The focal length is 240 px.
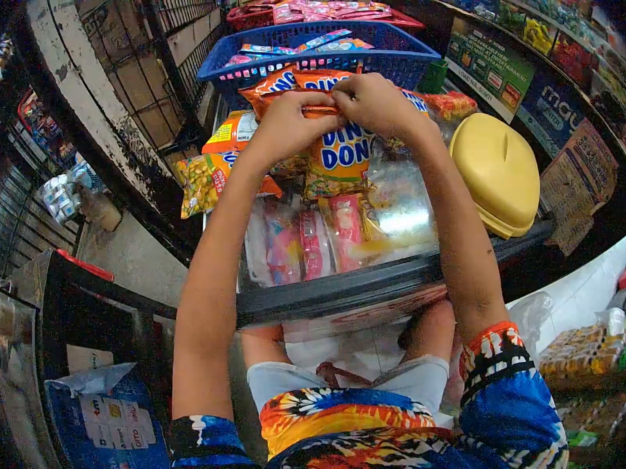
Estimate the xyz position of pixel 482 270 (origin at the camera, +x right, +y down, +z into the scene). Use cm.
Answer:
(18.4, 3.9, 21.2)

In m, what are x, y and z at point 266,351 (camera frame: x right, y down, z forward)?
(-0.124, 0.309, 0.575)

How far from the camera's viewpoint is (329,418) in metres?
0.340

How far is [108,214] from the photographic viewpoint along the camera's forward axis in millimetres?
1431

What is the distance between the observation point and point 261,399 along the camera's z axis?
456 millimetres

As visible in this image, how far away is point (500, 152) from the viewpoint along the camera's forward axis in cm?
27.1

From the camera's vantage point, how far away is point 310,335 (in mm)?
946

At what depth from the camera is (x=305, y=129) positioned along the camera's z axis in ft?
0.762

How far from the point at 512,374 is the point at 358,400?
360 millimetres

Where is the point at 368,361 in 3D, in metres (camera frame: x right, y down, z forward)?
(0.239, 0.546, 0.918)

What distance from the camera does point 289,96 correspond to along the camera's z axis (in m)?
0.228

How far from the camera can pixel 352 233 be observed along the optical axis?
0.452 metres

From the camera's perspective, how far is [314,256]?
0.448 m
